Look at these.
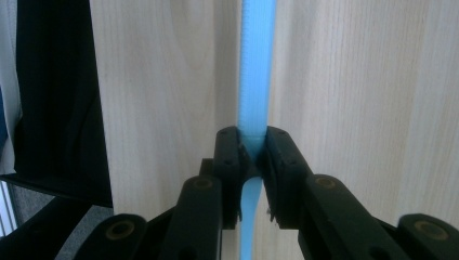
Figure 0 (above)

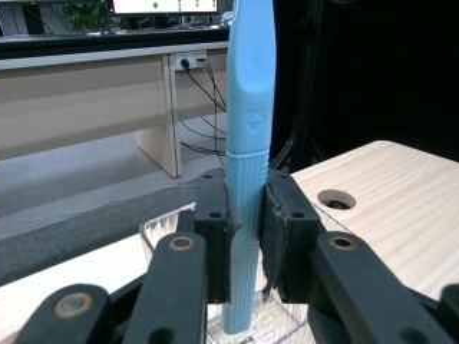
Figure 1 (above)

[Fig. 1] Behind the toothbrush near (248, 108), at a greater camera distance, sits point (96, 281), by 20.3 centimeters.
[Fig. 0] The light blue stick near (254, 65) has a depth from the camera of 8.4 centimeters.
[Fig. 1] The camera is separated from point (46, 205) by 155.0 centimeters.
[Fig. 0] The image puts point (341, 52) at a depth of 13.7 centimeters.
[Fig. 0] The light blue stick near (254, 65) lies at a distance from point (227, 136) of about 2.9 centimeters.
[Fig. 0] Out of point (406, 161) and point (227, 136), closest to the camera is point (227, 136).
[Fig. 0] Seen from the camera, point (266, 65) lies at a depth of 8.4 centimeters.
